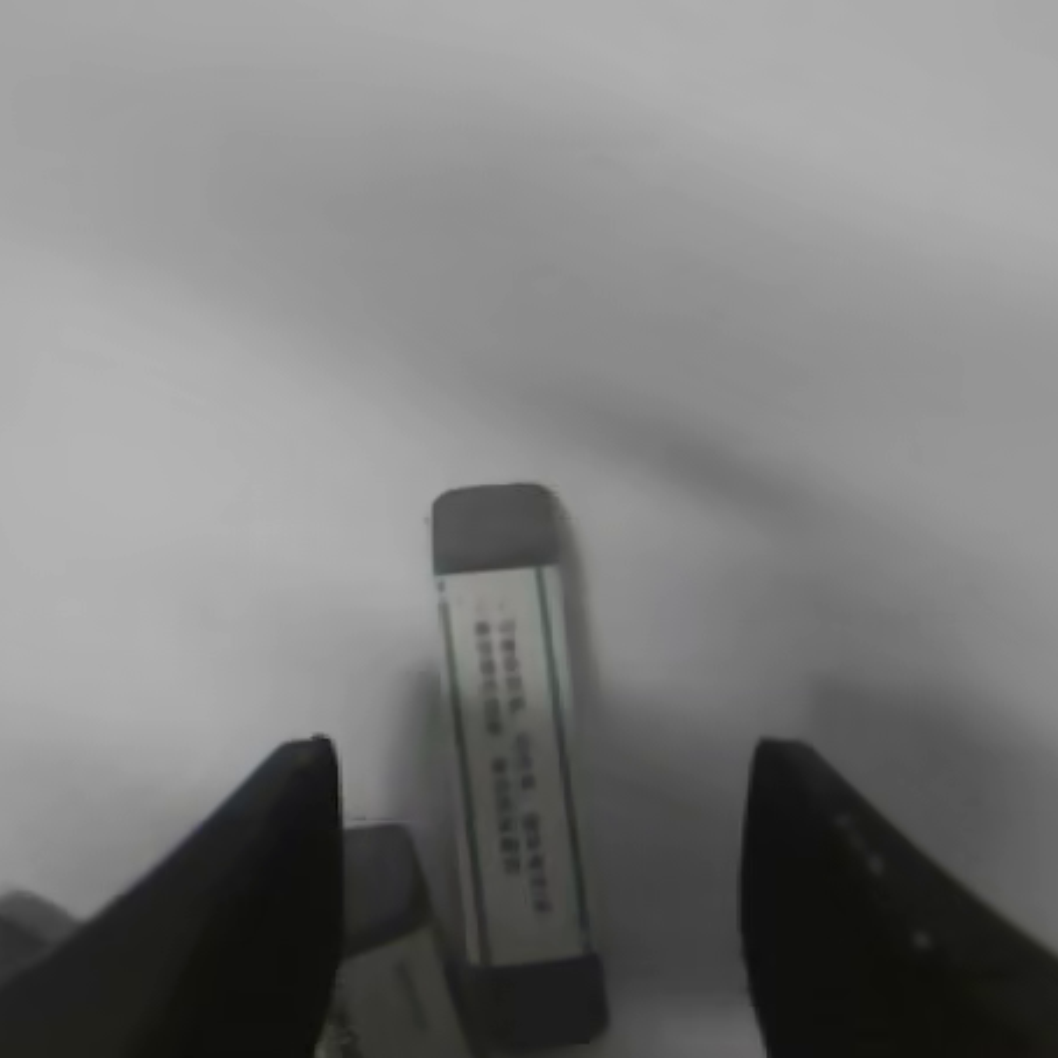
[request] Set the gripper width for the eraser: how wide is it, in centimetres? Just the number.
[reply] 1.5
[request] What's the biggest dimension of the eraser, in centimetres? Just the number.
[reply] 7.0
